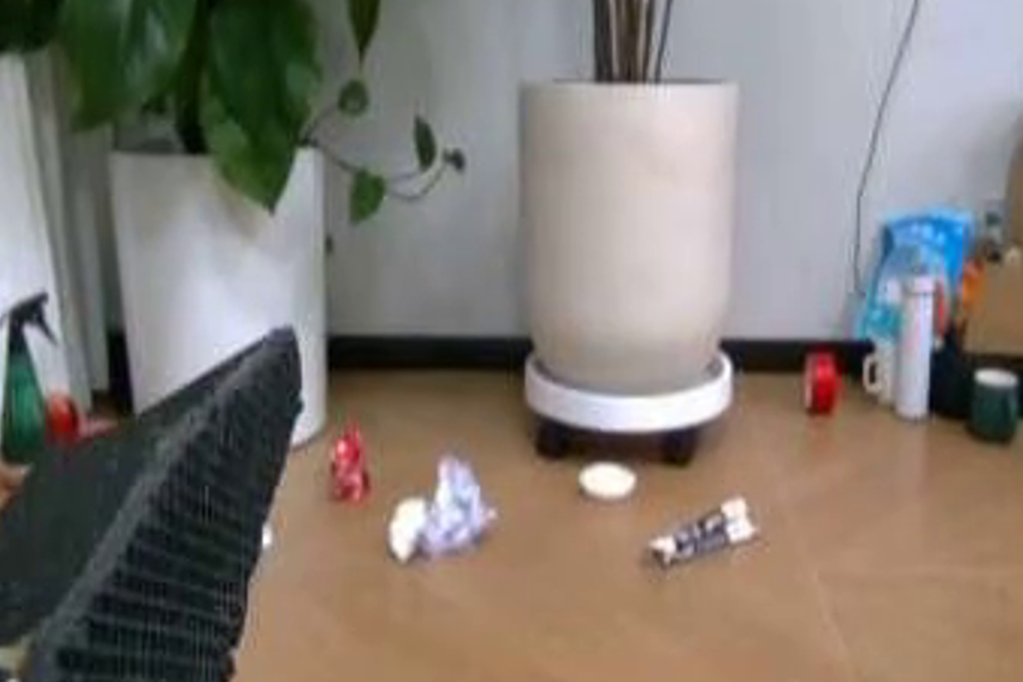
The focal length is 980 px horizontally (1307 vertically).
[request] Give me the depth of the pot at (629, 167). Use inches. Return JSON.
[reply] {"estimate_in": 63}
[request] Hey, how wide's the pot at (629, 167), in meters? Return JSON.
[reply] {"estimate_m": 0.37}
